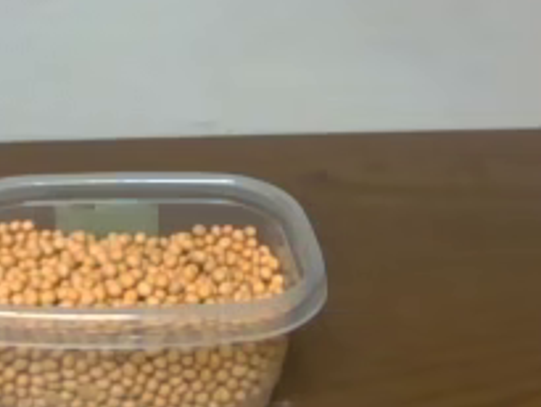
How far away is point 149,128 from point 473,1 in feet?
0.788

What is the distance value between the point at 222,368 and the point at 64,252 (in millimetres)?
93

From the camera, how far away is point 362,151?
2.021 ft

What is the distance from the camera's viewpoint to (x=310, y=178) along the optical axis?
1.875 ft

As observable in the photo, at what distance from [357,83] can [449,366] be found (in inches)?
11.22

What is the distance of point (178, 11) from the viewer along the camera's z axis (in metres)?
0.583

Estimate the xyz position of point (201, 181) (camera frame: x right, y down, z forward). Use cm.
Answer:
(-3.3, -1.0, 39.6)

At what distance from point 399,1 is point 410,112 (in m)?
0.083

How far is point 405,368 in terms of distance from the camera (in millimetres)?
395

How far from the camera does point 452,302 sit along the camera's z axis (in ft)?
1.472

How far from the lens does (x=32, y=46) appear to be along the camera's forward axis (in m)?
0.571

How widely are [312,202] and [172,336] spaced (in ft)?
0.836

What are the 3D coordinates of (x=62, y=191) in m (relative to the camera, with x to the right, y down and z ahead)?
(-0.096, -0.005, 0.385)

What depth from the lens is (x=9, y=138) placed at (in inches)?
23.44

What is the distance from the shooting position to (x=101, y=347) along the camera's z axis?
29.7 cm

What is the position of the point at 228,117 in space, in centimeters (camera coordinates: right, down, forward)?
(-3.2, -6.1, 62.5)

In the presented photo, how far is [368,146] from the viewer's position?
626 mm
